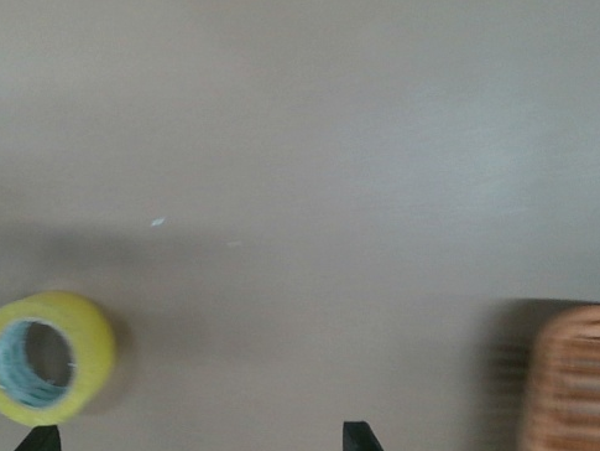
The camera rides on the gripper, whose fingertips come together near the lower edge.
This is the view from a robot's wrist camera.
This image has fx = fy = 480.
Where does the tape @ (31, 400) sit, left or right, with respect to the gripper?
Answer: Left.
Estimate how much forward motion is left before the fingertips draw level with the tape. Round it. Spell it out.
Answer: Twenty-three centimetres.
